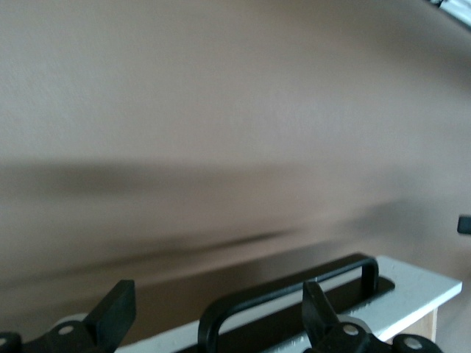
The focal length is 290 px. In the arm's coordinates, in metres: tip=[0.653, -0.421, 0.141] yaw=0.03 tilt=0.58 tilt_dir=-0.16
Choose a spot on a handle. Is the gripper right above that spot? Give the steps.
Handle: at (231, 304)
Where the gripper would land: (147, 219)
Error right in the picture: about 0.016 m
Error up in the picture: about -0.025 m
Picture right, in the arm's axes = (cos(yaw), sin(yaw)) = (cos(0.03), sin(0.03)) = (1.000, 0.030)
Picture up, in the arm's axes = (-sin(yaw), cos(yaw)) = (-0.030, 1.000)
Move = error right * picture right + error up * picture up = 0.016 * (1.000, 0.030) + (-0.025) * (-0.030, 1.000) = (0.017, -0.025) m
Goal = tip + move = (0.653, -0.421) + (0.017, -0.025) = (0.670, -0.446) m
Length of the move = sqrt(0.017^2 + (-0.025)^2) = 0.030 m
Lined up (within 0.02 m)? 0.030 >= 0.02, so no
